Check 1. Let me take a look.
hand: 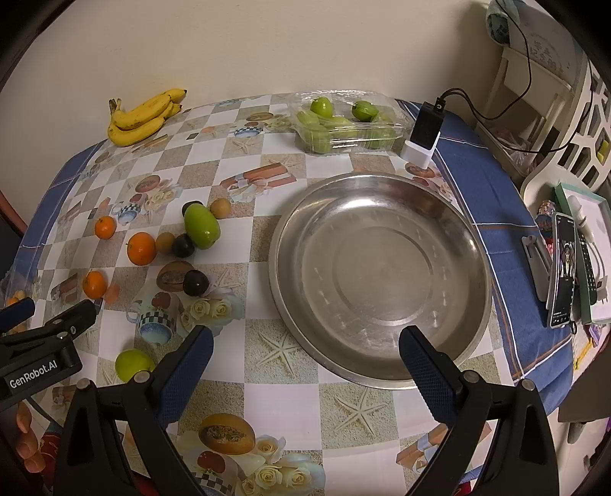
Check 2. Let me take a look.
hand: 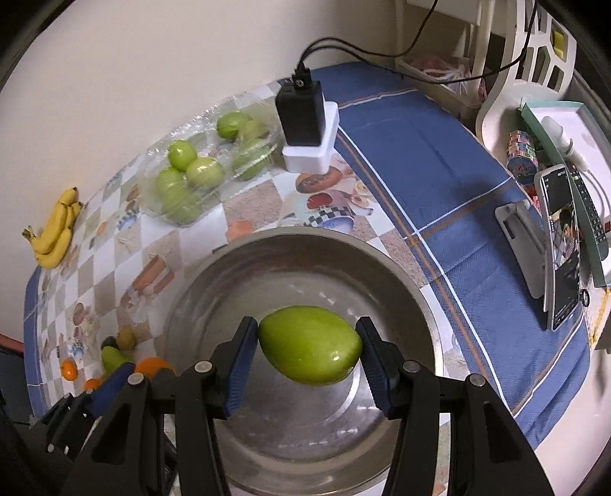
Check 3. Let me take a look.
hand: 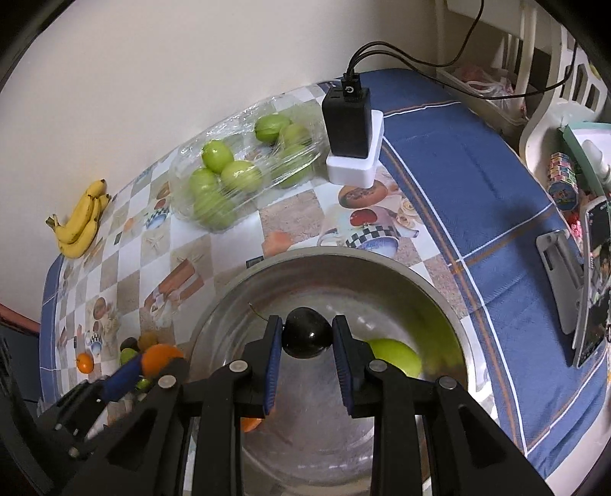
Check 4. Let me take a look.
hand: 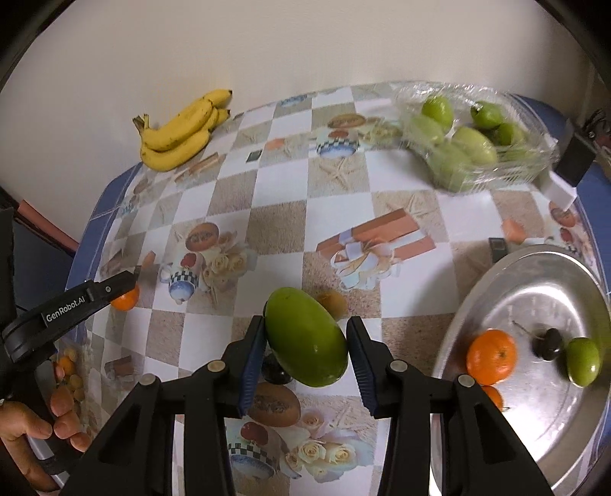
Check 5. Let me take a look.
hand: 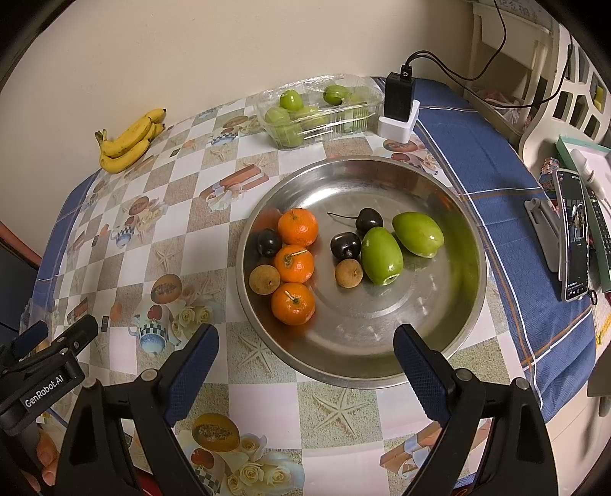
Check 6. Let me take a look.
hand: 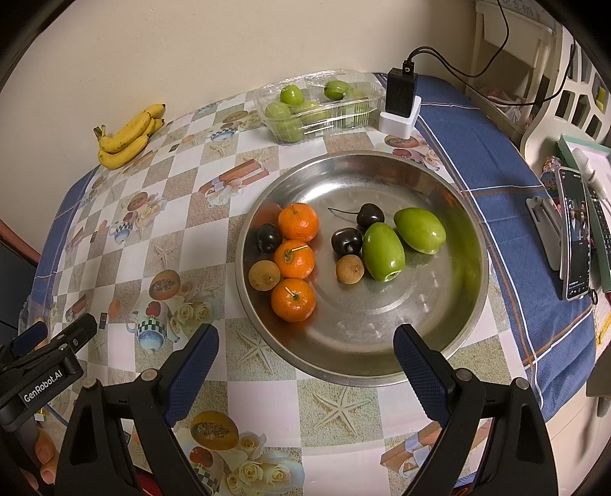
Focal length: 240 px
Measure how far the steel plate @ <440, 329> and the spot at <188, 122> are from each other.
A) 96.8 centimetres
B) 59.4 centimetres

B)

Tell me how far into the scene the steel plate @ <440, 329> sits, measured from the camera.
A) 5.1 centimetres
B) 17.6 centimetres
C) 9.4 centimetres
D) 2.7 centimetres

B)

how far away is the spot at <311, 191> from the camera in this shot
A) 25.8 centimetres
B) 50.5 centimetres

A)

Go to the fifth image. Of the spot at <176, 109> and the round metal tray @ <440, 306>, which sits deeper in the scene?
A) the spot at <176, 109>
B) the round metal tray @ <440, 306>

A)

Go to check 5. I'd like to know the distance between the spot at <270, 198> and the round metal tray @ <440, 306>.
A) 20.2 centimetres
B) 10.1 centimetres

A)

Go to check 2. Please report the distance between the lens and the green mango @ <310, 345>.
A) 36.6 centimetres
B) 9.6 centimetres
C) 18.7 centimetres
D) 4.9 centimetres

B)

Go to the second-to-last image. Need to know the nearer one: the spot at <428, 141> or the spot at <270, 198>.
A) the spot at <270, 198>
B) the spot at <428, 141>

A)

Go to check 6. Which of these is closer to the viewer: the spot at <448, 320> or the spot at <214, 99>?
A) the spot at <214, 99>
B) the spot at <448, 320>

B)

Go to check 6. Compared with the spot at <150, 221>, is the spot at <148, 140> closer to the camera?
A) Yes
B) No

B)

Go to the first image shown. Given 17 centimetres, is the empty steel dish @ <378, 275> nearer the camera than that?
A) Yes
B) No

B)

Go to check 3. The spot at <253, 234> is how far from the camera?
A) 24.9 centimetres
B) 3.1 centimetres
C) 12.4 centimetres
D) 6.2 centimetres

A)

